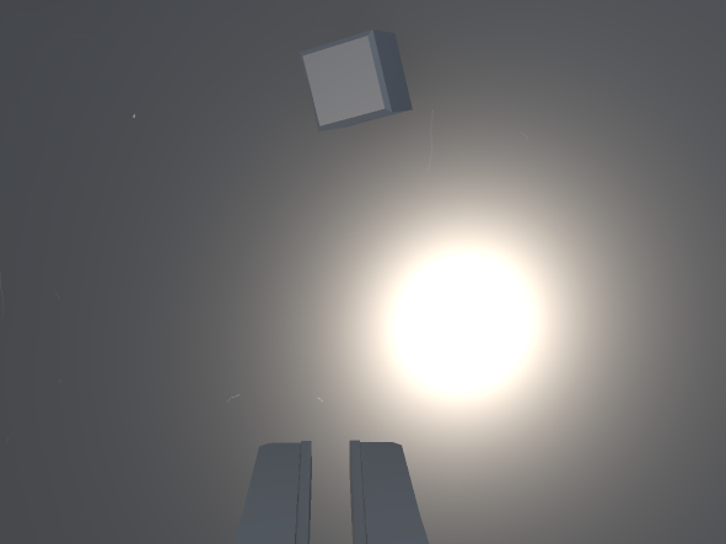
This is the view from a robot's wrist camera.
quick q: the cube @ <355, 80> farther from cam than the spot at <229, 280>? No.
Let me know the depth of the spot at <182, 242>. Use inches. Looks like 10.0 inches.
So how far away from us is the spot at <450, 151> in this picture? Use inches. Depth: 8.6 inches.
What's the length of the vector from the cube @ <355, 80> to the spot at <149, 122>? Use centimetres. 8.0 centimetres or so.
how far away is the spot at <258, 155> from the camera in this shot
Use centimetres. Depth: 23.8 centimetres.
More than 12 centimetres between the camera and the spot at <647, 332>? Yes.
